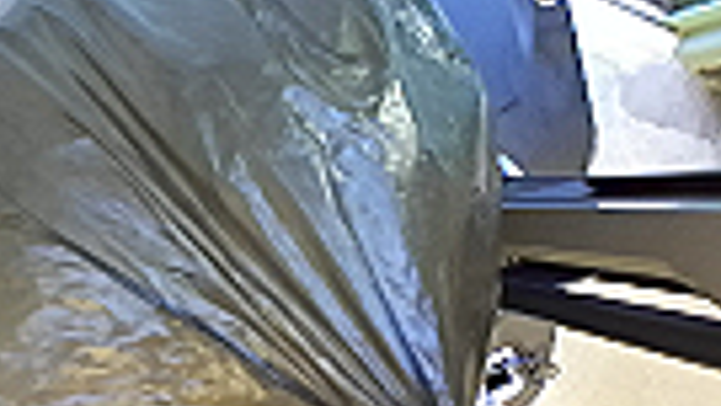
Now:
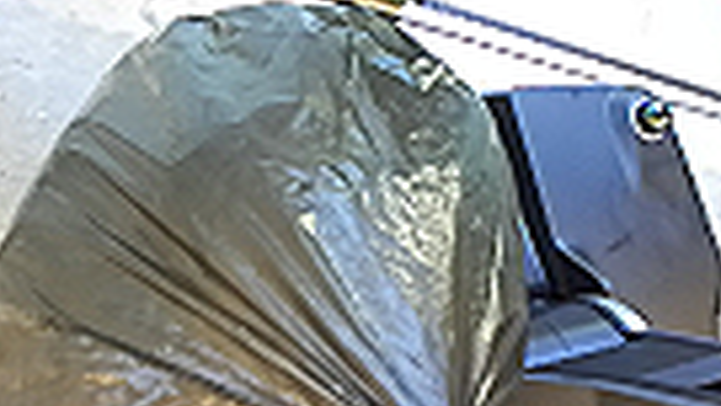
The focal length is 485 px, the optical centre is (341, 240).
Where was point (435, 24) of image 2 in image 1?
out of view
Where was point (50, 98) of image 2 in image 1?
out of view
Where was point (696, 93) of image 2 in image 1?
out of view
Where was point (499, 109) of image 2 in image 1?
out of view
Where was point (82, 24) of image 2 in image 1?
out of view
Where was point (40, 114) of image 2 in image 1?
out of view
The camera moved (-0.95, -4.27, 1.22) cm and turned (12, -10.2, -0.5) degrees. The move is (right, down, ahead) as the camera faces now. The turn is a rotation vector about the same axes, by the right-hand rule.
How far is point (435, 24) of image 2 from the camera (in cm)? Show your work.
Match in image 1: out of view, so can't triangulate
Estimated depth: about 85.3 cm
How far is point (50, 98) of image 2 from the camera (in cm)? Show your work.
Match in image 1: out of view, so can't triangulate
Estimated depth: about 66.2 cm
